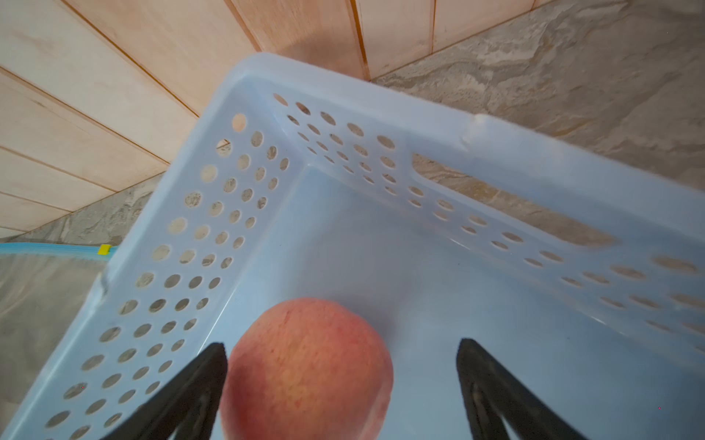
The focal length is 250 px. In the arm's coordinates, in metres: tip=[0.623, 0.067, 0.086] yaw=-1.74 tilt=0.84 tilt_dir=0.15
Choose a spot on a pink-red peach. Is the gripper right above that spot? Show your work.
Pink-red peach: pixel (309, 381)
Spot straight below the gripper: (340, 357)
Gap right in the image: about -0.008 m
Gap up in the image: about -0.006 m
Image right, in the arm's axes = (cos(yaw), sin(yaw)) = (cos(-1.74), sin(-1.74)) = (-0.168, -0.986)
Image up, in the arm's axes = (-sin(yaw), cos(yaw)) = (0.986, -0.168)
Move = gap right * image right + gap up * image up = -0.008 * (-0.168, -0.986) + (-0.006) * (0.986, -0.168) = (-0.005, 0.009) m
Target = tip + move = (0.623, 0.067) + (-0.005, 0.009) = (0.618, 0.076) m
Distance to move = sqrt((-0.005)^2 + 0.009^2) = 0.010 m
Lined up (within 0.02 m)? 0.010 < 0.02, so yes
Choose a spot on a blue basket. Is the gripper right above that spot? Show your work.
Blue basket: pixel (280, 214)
Spot straight below the gripper: (340, 357)
Gap right in the image: about -0.060 m
Gap up in the image: about 0.074 m
Image right, in the arm's axes = (cos(yaw), sin(yaw)) = (cos(-1.74), sin(-1.74)) = (-0.168, -0.986)
Image up, in the arm's axes = (-sin(yaw), cos(yaw)) = (0.986, -0.168)
Move = gap right * image right + gap up * image up = -0.060 * (-0.168, -0.986) + 0.074 * (0.986, -0.168) = (0.083, 0.047) m
Target = tip + move = (0.623, 0.067) + (0.083, 0.047) = (0.706, 0.114) m
Distance to move = sqrt(0.083^2 + 0.047^2) = 0.095 m
Lined up (within 0.02 m)? 0.095 >= 0.02, so no
